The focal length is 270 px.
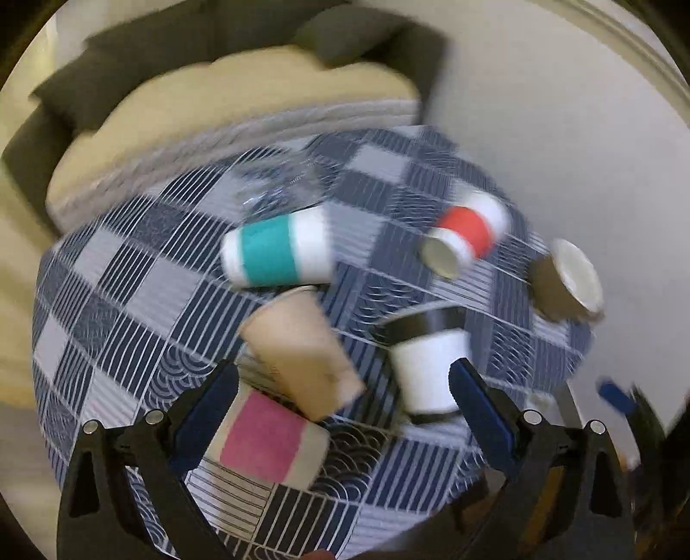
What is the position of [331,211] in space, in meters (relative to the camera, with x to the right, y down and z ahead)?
(-0.018, -0.091, 0.308)

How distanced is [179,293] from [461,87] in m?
0.89

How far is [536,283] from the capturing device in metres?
0.28

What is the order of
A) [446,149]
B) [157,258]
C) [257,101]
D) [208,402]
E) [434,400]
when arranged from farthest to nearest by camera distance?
[257,101] > [446,149] > [157,258] > [434,400] > [208,402]

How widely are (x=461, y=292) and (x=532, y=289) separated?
12.0cm

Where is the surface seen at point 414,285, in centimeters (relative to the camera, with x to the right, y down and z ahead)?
(7.2, -0.3, 27.9)

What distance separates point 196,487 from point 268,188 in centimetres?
30.8

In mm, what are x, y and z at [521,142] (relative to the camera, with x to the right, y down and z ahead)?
(473, -397, 526)

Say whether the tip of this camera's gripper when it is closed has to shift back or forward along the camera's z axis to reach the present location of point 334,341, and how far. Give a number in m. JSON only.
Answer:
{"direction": "forward", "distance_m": 0.064}

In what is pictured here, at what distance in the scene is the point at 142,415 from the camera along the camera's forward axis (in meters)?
0.18

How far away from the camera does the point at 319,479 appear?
0.18 meters

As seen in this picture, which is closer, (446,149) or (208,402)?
(208,402)

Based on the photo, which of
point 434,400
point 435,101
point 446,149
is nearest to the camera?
point 434,400

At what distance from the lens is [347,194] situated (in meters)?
0.33

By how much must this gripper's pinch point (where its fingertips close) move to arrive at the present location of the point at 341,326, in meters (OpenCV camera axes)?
(-0.005, 0.001, 0.118)

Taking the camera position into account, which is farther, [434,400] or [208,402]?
[434,400]

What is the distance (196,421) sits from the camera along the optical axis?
0.07 m

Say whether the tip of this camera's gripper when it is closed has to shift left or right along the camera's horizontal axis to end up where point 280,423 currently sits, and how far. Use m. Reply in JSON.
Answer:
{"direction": "left", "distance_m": 0.043}

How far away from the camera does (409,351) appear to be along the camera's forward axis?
0.631ft

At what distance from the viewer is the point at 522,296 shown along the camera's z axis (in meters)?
0.29

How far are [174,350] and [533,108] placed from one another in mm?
856

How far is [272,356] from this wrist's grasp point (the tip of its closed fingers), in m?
0.07

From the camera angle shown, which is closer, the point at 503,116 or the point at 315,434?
the point at 315,434

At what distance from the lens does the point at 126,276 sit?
234mm

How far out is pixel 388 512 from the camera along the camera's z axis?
0.17 metres

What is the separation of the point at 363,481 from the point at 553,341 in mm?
289

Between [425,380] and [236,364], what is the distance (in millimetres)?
160
